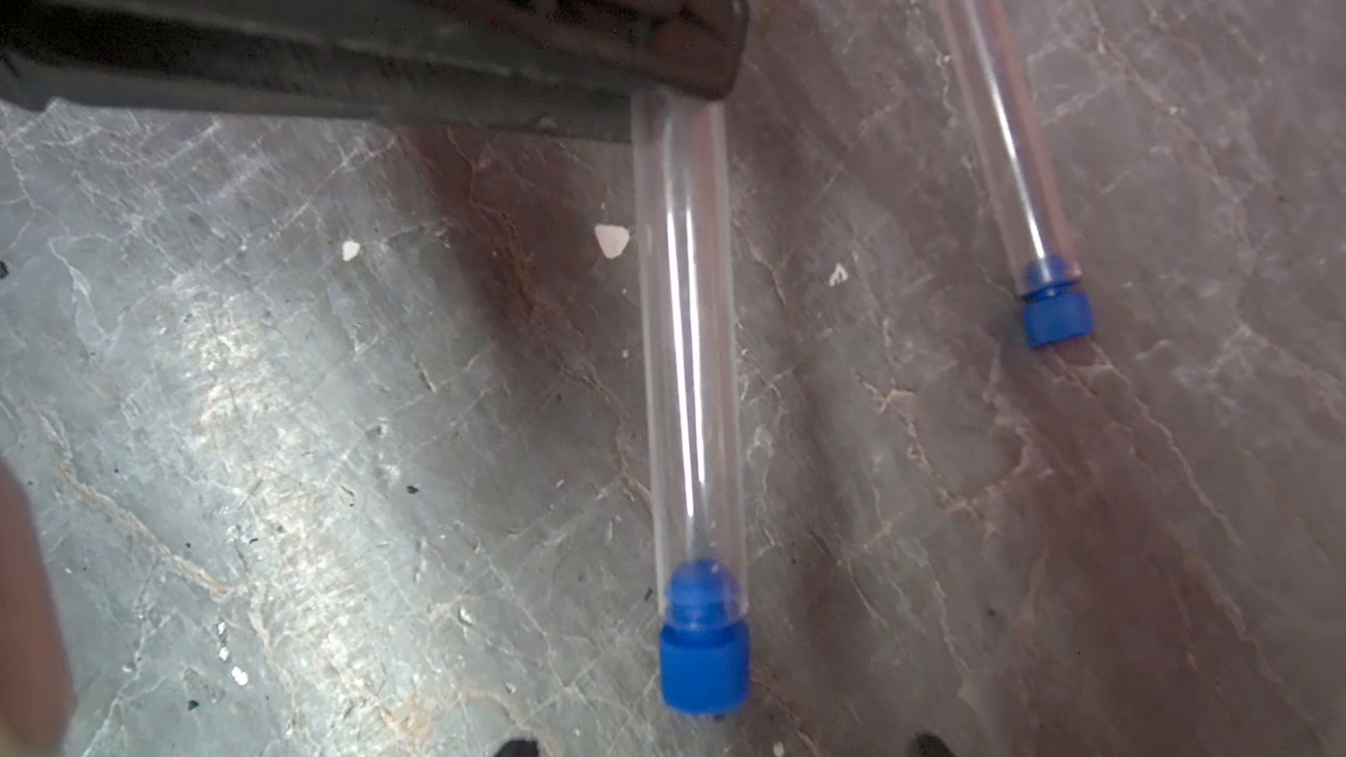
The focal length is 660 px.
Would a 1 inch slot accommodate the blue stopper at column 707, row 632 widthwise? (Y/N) Y
